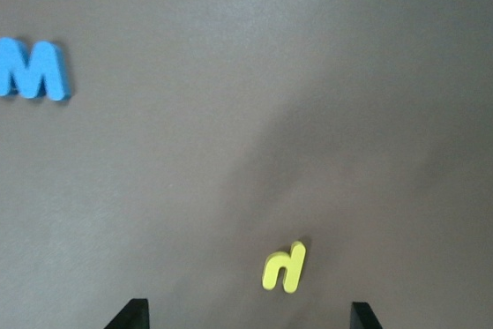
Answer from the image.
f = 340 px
Prompt: If fog creeps into the image from the top edge, which of the yellow letter at pixel (293,260) or the angular blue letter at pixel (41,75) is swallowed first?
Response: The angular blue letter.

Prompt: Would sliding the angular blue letter at pixel (41,75) a little rightward in the image bring it nearer to the yellow letter at pixel (293,260)?
Response: Yes.

